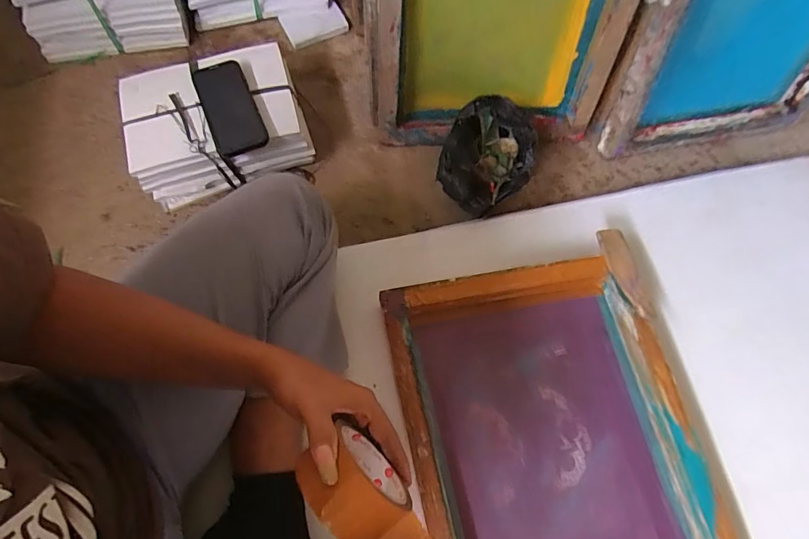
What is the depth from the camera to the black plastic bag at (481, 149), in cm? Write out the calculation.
Edge pixels: (484, 95), (484, 217)
Actual span across the view ≈ 20.0 cm
Span in the image = 217 - 95 = 122 px
Focal length ≈ 450 px
Depth = focal length · actual span / span in the image = 450 · 20.0 / 122 = 73.8 cm
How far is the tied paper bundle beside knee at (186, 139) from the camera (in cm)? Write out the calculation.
Edge pixels: (126, 153), (296, 96)
Actual span across the view ≈ 30.7 cm
Span in the image = √((296 - 126)² + (153 - 96)²) = 179 px
Depth = focal length · actual span / span in the image = 450 · 30.7 / 179 = 77.2 cm
